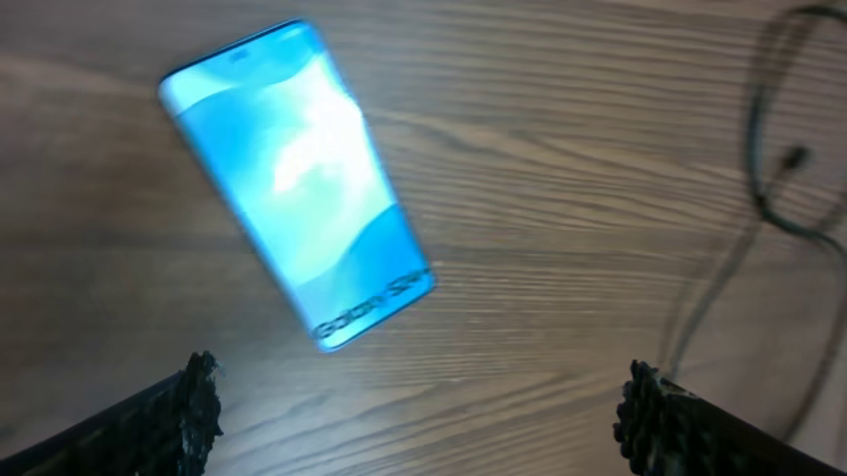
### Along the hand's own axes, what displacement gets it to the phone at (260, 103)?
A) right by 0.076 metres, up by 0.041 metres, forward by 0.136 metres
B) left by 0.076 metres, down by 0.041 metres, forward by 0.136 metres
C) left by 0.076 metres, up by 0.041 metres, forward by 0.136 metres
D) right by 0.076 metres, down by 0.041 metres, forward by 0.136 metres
C)

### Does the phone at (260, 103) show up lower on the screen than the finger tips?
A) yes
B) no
B)

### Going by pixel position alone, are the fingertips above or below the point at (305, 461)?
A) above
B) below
A)

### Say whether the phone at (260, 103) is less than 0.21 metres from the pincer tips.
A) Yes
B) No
A)

